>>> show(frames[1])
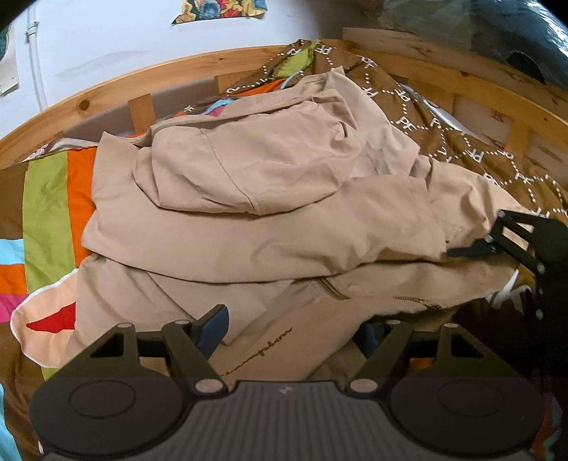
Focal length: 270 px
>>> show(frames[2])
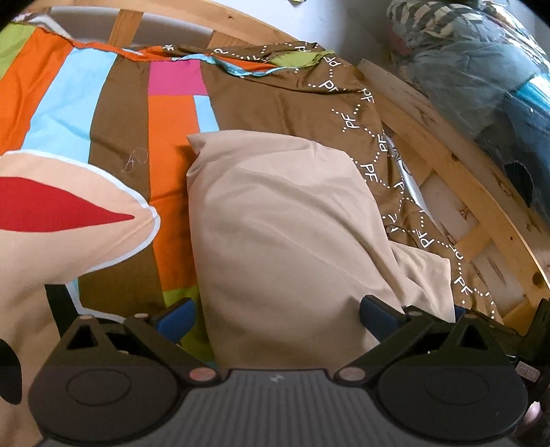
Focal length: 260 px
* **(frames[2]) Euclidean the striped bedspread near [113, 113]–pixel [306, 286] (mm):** 269
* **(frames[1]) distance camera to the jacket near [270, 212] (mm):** 298
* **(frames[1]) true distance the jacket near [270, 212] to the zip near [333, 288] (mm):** 113
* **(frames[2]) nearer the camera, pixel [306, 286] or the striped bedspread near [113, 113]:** pixel [306, 286]
